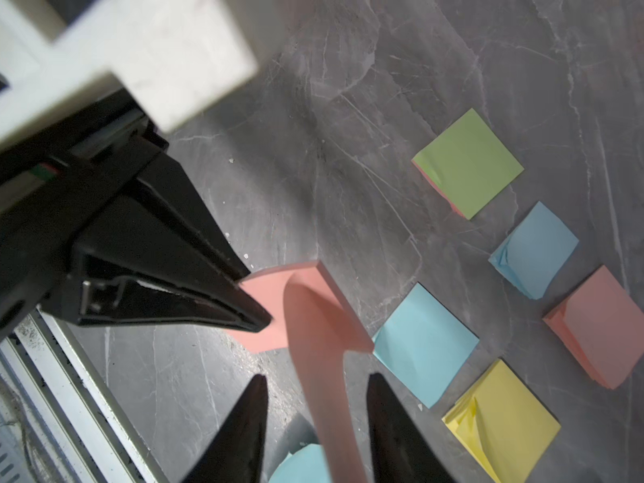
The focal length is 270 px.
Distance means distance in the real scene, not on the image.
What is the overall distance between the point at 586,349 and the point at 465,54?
0.28m

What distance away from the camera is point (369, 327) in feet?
0.87

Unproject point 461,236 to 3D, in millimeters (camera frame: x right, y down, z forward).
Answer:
(134, -5, 269)

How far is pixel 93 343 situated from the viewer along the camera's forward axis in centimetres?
26.3

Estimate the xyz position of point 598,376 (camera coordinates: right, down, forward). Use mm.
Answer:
(250, 115, 259)

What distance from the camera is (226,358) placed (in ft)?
0.86

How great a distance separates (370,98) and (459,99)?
0.09 meters

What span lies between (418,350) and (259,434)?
0.698 feet

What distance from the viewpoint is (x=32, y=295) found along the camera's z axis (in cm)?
7.1

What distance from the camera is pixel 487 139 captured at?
0.885ft

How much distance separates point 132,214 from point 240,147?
0.20 m

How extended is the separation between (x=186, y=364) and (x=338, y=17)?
36.1 centimetres

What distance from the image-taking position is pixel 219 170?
27.0 cm

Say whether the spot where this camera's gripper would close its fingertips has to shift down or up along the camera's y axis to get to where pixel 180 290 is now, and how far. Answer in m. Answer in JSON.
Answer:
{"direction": "up", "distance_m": 0.032}

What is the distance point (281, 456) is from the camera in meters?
0.26

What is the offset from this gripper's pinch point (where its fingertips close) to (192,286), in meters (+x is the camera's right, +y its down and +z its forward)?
(-0.043, -0.033, 0.000)

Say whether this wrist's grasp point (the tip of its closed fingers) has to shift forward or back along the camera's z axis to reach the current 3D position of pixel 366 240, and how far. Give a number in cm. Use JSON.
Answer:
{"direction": "forward", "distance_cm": 17.2}

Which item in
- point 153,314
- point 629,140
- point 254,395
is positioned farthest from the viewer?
point 629,140

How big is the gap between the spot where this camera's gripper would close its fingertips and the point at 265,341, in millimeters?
48

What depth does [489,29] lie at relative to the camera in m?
0.28

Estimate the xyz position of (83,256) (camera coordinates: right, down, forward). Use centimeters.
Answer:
(-7.2, 0.4, 7.8)

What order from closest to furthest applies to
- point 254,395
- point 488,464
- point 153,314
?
1. point 254,395
2. point 153,314
3. point 488,464

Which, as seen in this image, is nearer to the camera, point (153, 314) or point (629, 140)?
point (153, 314)

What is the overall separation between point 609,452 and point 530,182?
24.3cm

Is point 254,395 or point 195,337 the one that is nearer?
point 254,395

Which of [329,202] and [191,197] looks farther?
[329,202]

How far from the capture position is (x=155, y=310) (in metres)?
0.11
